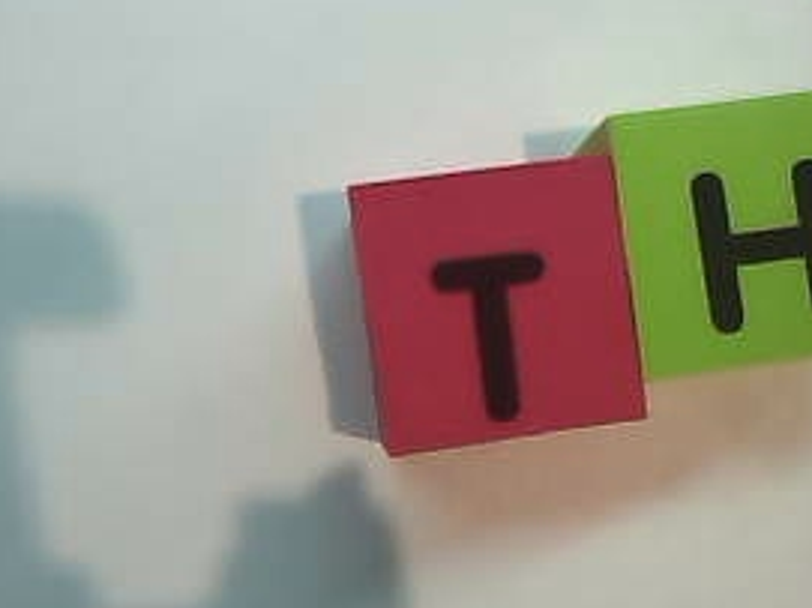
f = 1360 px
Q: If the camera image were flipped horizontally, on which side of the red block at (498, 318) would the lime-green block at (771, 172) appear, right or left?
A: Left.
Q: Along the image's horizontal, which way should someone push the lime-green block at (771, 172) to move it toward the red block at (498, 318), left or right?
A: Left.
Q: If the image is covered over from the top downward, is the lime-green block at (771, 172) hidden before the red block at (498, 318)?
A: Yes.
